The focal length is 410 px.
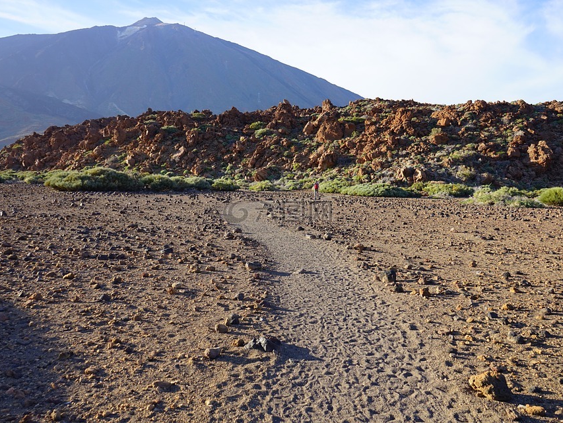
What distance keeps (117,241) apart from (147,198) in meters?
9.75

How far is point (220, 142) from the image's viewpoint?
34923 millimetres

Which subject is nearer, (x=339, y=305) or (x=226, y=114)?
(x=339, y=305)

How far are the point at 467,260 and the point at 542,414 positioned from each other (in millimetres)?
4829

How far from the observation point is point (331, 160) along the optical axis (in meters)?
29.5

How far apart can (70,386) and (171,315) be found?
1615 millimetres

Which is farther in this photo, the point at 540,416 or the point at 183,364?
the point at 183,364

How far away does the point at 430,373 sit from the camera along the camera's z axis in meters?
3.65

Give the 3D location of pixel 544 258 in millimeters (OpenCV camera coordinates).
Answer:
(4839, 866, 7634)

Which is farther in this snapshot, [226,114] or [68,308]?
[226,114]

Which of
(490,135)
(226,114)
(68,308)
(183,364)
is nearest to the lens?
(183,364)

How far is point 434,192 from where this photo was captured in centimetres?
2140

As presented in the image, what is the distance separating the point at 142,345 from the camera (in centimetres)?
397

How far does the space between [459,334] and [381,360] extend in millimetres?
1130

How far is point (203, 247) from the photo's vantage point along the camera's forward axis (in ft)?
27.2

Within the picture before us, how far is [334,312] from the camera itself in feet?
16.5

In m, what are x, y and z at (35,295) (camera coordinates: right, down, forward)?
(-2.94, 1.00, 4.90)

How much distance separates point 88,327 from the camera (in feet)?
14.0

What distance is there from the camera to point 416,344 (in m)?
4.22

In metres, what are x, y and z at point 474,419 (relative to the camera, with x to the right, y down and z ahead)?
(1.41, 1.52, 3.03)

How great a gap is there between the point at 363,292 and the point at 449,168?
832 inches

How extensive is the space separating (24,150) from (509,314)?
44.7 meters

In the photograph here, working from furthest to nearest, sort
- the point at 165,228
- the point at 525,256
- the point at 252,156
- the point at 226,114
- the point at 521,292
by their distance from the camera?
1. the point at 226,114
2. the point at 252,156
3. the point at 165,228
4. the point at 525,256
5. the point at 521,292
